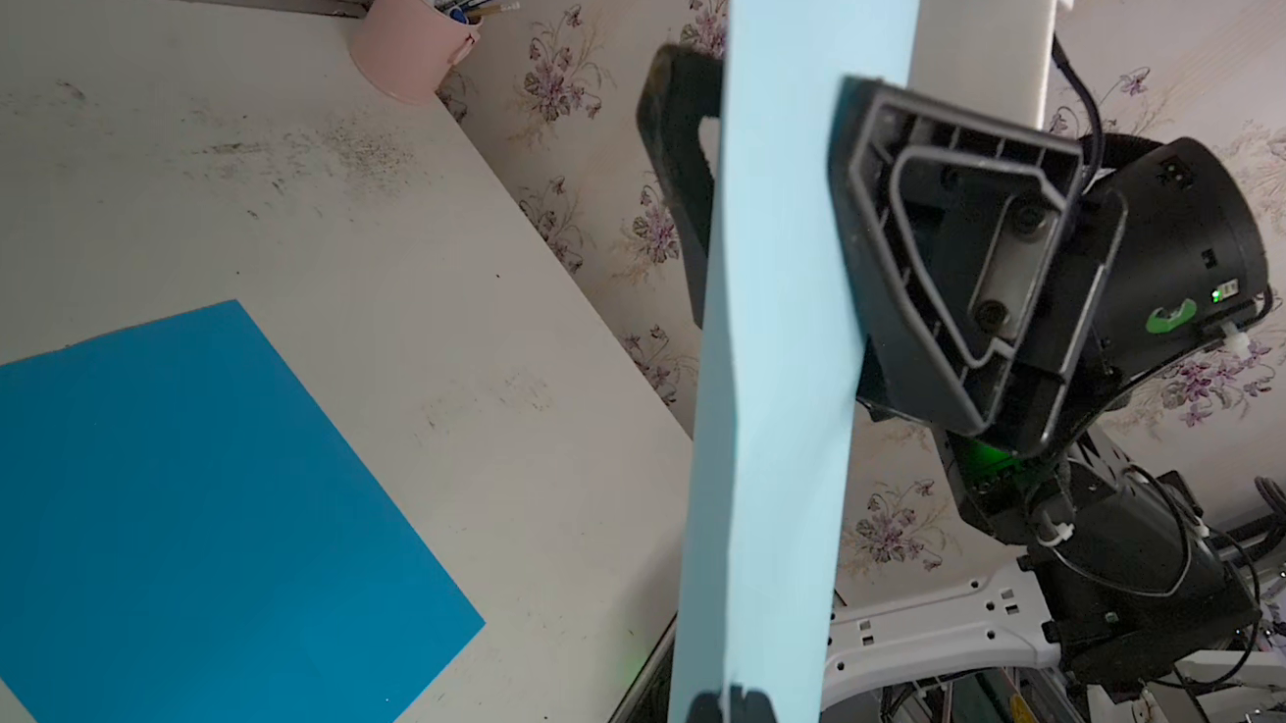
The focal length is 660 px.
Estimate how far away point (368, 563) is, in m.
0.47
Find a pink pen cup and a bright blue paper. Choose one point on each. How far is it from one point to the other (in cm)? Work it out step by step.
Pink pen cup: pixel (408, 48), depth ≈ 70.9 cm
Bright blue paper: pixel (128, 501), depth ≈ 39.2 cm
Gap across the image ≈ 38.7 cm
Depth gap = 70.9 - 39.2 = 31.7 cm
Total distance = sqrt(gap across the image^2 + depth gap^2) = sqrt(38.7^2 + 31.7^2) = 50.0 cm
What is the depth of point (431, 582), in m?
0.50
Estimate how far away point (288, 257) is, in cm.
54.8
